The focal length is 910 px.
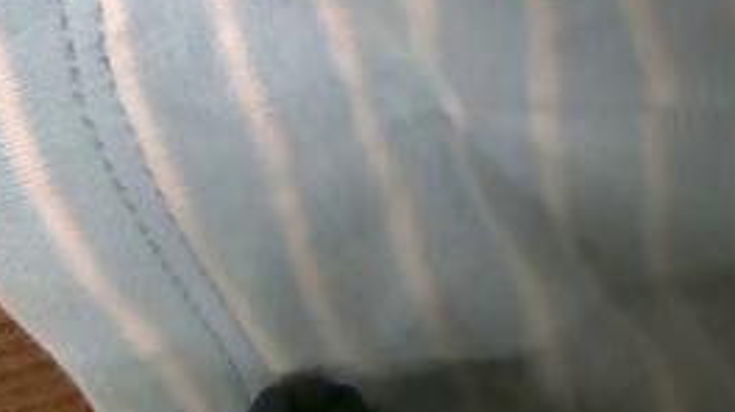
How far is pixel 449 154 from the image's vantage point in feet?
0.316

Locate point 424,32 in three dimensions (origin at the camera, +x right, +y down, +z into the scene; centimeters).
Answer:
(0.6, -1.8, 9.0)

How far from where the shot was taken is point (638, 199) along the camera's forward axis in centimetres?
10.1

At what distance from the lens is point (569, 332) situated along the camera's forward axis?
10.7 cm

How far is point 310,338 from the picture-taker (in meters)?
0.103

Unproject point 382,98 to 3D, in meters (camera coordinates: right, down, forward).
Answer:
(0.001, -0.011, 0.093)

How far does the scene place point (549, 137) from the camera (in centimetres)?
9.7

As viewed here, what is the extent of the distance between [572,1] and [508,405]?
4.8 centimetres

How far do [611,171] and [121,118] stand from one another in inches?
2.06

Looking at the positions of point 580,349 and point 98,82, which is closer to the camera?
point 98,82

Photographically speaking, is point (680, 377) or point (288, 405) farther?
point (680, 377)

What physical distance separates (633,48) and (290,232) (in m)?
0.041

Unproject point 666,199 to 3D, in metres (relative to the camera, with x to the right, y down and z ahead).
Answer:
(0.033, -0.001, 0.102)

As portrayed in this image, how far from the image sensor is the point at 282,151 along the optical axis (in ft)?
0.305

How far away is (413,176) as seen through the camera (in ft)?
0.317

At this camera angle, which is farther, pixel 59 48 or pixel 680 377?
pixel 680 377

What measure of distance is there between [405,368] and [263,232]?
2.4cm

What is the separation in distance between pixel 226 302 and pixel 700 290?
5.4cm

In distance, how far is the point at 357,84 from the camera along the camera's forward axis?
91mm

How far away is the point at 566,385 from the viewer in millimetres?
110
